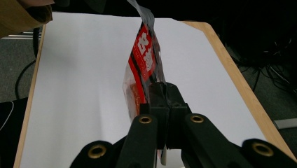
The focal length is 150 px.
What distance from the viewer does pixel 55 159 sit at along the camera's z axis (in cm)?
25.9

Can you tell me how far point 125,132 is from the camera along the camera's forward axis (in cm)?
30.7

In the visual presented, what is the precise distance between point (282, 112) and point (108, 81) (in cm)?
162.4

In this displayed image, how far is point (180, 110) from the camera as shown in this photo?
0.079 meters

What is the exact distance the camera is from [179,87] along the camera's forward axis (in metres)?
0.396

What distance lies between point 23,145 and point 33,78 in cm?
14.2

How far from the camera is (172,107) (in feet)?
0.257

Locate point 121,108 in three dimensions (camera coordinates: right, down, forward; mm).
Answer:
(-60, 54, 332)

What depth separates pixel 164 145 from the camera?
81mm

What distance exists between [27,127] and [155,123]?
31.4 centimetres

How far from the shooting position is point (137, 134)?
0.198ft

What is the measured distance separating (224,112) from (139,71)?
32.9cm

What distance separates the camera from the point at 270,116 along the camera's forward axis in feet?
4.230

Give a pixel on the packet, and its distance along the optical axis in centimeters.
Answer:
(144,63), 11.9 centimeters

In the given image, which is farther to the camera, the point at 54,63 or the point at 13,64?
the point at 13,64

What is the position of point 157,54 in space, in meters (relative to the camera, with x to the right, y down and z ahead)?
(0.006, -0.019, 0.096)

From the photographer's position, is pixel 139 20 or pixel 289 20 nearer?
pixel 139 20

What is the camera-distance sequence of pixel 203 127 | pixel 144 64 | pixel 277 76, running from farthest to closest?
1. pixel 277 76
2. pixel 144 64
3. pixel 203 127
